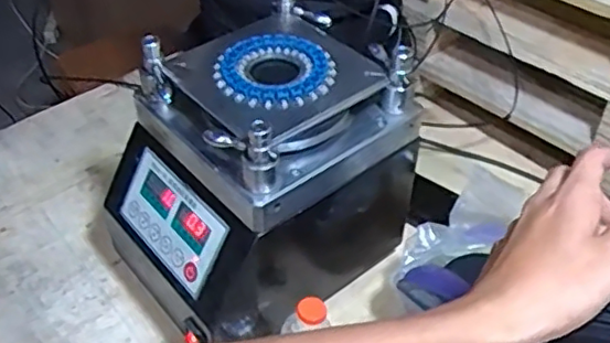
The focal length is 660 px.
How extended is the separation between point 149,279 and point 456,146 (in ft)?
1.602

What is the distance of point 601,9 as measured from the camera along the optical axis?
90.8cm

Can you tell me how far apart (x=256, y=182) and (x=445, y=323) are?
248 millimetres

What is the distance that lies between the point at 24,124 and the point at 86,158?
14.8 centimetres

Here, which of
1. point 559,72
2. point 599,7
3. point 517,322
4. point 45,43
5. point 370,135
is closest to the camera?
point 517,322

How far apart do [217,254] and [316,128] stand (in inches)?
5.99

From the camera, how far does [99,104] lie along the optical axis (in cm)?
103.6

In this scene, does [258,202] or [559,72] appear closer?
[258,202]

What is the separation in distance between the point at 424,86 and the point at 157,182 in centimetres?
74.9

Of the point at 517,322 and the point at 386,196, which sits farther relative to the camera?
the point at 386,196

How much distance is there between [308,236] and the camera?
78.9cm

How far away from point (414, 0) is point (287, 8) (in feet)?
1.565

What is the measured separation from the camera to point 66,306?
771mm

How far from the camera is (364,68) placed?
659 millimetres

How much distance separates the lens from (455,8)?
1.145 meters

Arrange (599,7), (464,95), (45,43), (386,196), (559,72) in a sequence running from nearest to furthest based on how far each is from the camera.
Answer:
(386,196) → (599,7) → (559,72) → (464,95) → (45,43)

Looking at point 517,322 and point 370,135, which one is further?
point 370,135

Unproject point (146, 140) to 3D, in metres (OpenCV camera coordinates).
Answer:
(-0.171, -0.033, 0.696)

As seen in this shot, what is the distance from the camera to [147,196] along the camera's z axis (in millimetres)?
698

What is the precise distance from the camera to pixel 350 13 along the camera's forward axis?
959 millimetres

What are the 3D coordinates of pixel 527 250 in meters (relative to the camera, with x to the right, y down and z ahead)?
(0.132, 0.047, 0.400)

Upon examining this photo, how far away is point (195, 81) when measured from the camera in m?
0.664

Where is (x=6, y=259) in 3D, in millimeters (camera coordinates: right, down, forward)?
(-378, 112, 813)
